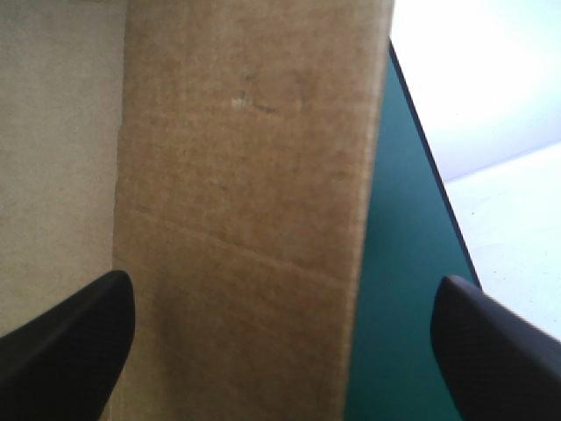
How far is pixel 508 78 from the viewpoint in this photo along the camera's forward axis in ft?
0.717

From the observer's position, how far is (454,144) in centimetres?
22.3

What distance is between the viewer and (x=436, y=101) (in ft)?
0.733

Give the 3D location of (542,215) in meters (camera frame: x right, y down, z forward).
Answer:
(0.131, 0.013, 0.218)

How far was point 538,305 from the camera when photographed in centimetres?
22.0

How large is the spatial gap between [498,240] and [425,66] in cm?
9.6

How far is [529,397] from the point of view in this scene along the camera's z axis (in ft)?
0.259

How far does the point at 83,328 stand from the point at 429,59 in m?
0.200

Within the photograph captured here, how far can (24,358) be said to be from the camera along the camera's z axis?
76 mm

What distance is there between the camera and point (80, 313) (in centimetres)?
9.4

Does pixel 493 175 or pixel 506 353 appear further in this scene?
pixel 493 175

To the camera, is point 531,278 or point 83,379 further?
point 531,278

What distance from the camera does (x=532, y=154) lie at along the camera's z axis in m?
0.218

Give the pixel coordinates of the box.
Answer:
(245, 175)

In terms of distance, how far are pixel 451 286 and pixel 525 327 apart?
0.022 m

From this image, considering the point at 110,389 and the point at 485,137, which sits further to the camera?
the point at 485,137

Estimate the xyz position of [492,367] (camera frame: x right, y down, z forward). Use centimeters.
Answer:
(4.5, 3.7, 9.2)

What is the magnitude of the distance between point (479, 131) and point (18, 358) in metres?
0.215
